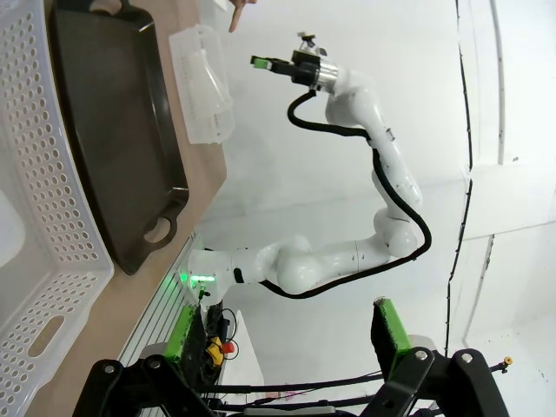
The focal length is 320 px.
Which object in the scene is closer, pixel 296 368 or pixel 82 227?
pixel 82 227

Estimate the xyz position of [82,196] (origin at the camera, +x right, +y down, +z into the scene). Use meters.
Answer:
(-0.176, -0.014, 0.245)

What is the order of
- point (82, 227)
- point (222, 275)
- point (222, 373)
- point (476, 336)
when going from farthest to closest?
point (476, 336) > point (222, 373) > point (222, 275) > point (82, 227)

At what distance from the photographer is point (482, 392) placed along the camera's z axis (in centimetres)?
7.1

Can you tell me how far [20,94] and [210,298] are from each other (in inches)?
36.20

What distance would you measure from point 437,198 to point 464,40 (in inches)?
34.30

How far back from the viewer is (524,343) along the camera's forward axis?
2.024 metres

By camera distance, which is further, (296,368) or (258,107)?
(296,368)

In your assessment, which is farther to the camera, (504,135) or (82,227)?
(504,135)

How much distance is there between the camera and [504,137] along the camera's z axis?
1.375 metres

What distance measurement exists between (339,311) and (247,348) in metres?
0.846

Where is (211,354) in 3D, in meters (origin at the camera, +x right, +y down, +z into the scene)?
(-0.225, 0.477, 0.976)

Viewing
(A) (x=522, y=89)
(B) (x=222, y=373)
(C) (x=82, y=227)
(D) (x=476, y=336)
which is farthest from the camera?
(D) (x=476, y=336)

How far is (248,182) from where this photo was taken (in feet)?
5.681

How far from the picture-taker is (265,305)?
2.085 metres

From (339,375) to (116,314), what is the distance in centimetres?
246.7

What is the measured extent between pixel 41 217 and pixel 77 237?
0.154ft

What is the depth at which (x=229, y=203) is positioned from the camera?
180.2cm

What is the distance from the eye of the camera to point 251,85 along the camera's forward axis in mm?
1478

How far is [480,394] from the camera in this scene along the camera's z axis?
0.070 metres

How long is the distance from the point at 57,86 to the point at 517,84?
1863 millimetres

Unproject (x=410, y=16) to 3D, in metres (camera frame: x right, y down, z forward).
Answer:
(0.619, -0.914, 1.186)

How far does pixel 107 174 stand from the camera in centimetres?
39.1
